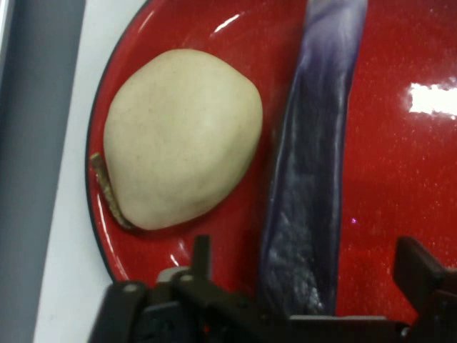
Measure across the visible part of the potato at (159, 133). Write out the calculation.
Real span ≈ 7.6 cm
Edges: (110, 105), (240, 179)
Span in the image = sqrt((240 - 110)^2 + (179 - 105)^2) = 150 px
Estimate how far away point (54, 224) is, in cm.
26.8
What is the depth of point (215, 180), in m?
0.209
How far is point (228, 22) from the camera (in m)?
0.257
